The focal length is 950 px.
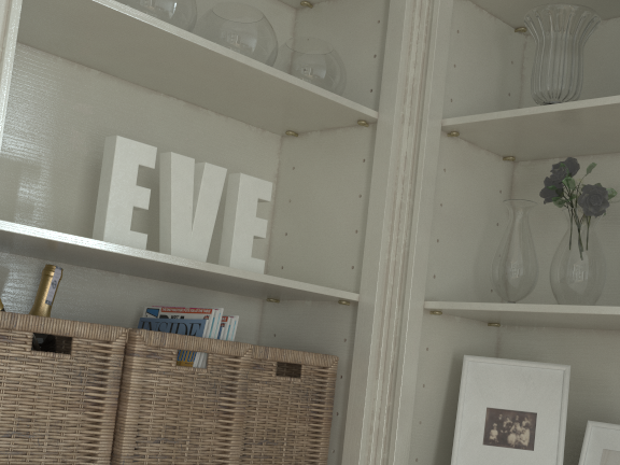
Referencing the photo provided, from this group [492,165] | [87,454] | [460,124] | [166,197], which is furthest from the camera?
[492,165]

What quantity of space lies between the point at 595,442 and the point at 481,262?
525 millimetres

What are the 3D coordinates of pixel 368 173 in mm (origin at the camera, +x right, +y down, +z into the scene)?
(132, -131, 2150)

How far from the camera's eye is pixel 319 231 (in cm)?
223

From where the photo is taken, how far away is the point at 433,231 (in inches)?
83.9

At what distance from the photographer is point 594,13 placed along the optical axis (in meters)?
2.08

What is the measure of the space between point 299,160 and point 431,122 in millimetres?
369

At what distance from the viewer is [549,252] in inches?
88.8

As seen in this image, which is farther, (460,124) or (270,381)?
(460,124)

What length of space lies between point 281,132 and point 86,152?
21.1 inches

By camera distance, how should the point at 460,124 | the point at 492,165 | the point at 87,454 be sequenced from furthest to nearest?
the point at 492,165
the point at 460,124
the point at 87,454

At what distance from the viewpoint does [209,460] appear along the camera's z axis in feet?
5.87

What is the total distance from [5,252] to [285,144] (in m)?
0.78

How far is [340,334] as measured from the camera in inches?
83.5

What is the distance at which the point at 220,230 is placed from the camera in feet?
7.32

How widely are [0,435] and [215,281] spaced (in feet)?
1.92

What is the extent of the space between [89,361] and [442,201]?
35.6 inches

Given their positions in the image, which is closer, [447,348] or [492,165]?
[447,348]

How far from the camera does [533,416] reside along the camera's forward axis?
2.02m

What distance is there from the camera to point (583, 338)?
2.15 metres

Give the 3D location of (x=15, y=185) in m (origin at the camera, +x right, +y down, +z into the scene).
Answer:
(-0.57, -0.09, 1.87)

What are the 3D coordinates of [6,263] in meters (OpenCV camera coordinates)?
(-0.58, 0.06, 1.85)

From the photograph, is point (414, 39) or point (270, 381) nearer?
point (270, 381)
